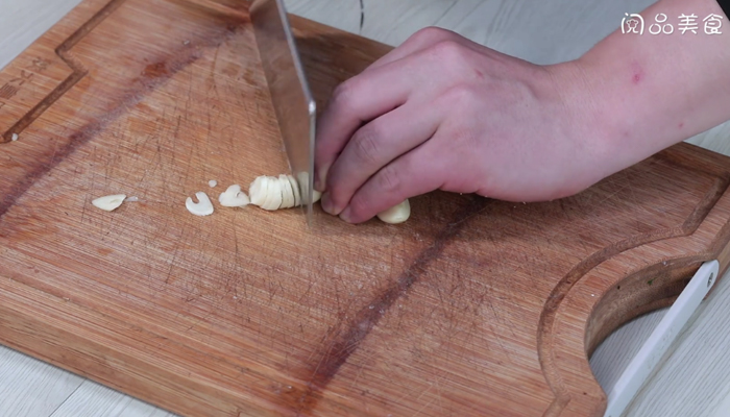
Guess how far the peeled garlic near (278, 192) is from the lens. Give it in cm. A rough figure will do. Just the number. 52
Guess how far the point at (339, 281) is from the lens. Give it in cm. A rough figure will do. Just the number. 50
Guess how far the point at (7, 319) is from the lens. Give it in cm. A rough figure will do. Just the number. 48
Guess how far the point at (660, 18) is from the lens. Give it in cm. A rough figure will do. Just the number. 51
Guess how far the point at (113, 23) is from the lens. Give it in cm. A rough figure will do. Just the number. 60
